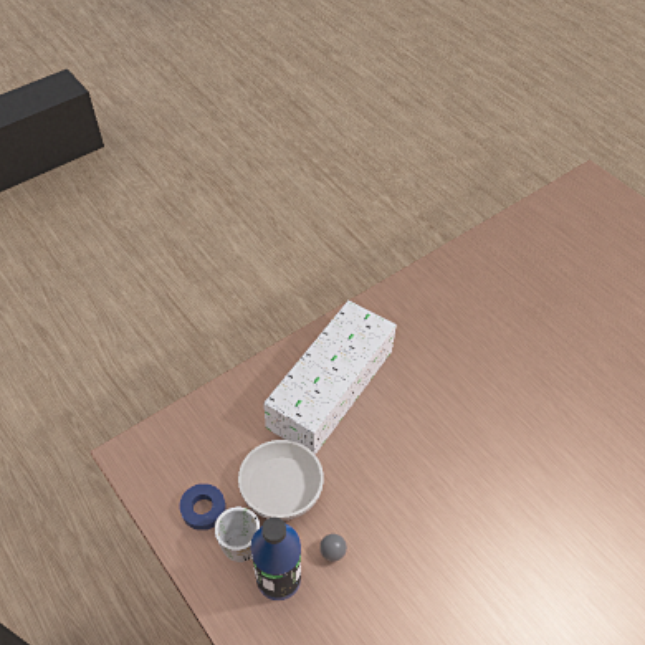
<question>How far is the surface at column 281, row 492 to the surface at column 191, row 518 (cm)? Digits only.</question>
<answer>14.4</answer>
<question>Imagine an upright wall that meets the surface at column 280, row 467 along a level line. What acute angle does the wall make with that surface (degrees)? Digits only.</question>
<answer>89</answer>
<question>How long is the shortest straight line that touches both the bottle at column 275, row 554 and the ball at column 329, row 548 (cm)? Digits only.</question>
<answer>3.6</answer>
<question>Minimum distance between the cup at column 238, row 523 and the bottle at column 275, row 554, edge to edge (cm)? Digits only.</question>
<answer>1.3</answer>
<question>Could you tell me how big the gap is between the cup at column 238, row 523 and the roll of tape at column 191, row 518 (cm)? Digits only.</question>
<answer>1.7</answer>
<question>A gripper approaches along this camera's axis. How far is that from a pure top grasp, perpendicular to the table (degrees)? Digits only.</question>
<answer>38</answer>
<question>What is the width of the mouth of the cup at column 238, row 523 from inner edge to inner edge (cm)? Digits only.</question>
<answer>5.5</answer>
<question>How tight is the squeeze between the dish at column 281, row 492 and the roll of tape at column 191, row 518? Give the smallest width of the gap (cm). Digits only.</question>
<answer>2.7</answer>
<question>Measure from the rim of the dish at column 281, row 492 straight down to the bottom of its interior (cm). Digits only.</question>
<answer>3.2</answer>
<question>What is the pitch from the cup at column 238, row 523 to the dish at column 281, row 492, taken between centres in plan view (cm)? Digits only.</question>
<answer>11.0</answer>
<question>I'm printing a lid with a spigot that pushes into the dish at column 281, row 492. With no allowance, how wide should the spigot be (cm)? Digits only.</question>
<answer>12.1</answer>
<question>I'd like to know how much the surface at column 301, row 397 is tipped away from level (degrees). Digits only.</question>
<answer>0</answer>
